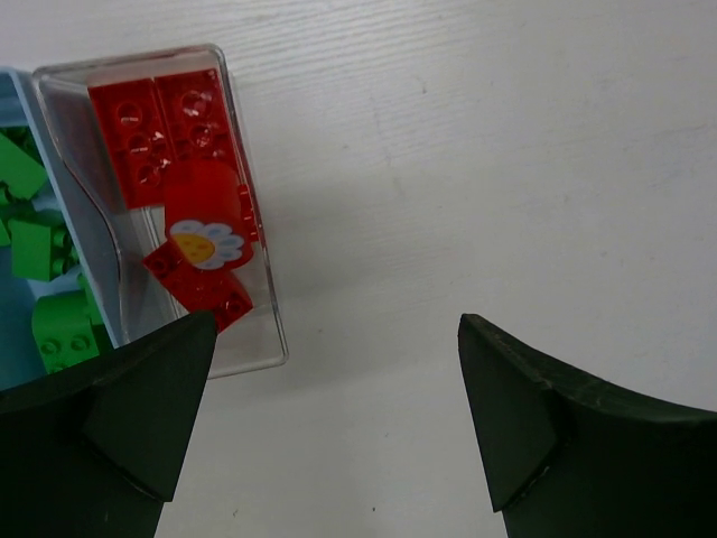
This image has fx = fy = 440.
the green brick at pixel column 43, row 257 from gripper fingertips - 18 centimeters
